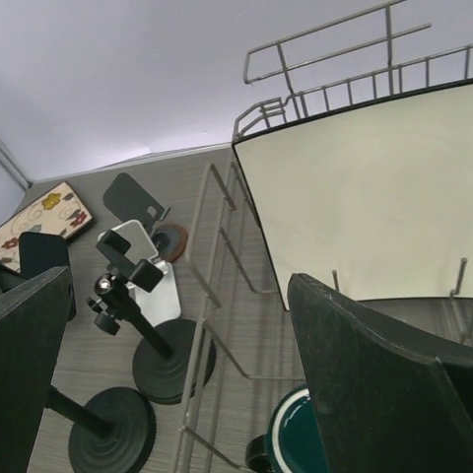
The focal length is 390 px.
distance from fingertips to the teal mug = 19.6 centimetres
